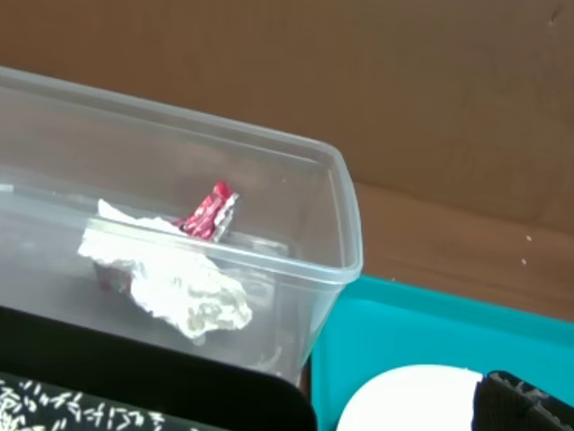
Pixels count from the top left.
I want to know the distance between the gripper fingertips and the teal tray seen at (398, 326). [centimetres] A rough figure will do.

Around 33 cm, I'd say.

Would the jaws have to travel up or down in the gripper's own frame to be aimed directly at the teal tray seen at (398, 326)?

It's down in the gripper's frame.

